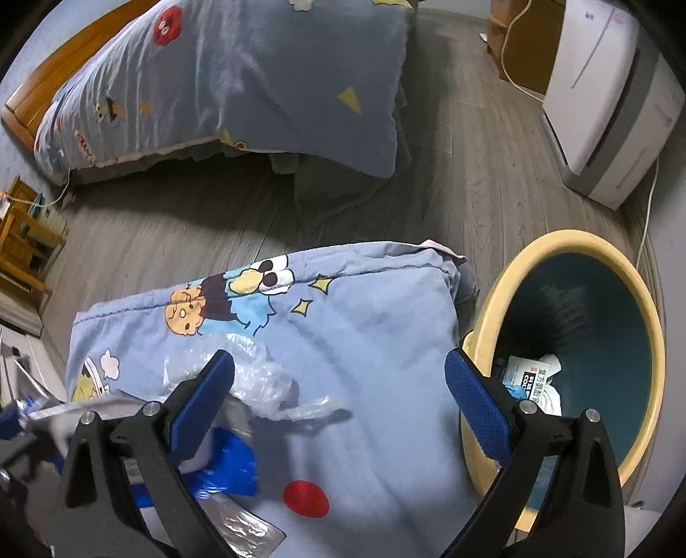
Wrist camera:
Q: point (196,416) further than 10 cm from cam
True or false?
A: False
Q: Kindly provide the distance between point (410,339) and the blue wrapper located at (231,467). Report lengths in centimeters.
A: 14.5 cm
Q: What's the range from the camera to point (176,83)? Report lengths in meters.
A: 0.275 m
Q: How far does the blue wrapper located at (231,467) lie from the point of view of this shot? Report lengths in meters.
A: 0.112 m
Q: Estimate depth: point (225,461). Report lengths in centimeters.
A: 11.3 cm
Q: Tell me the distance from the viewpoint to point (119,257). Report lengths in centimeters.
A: 60.6 cm
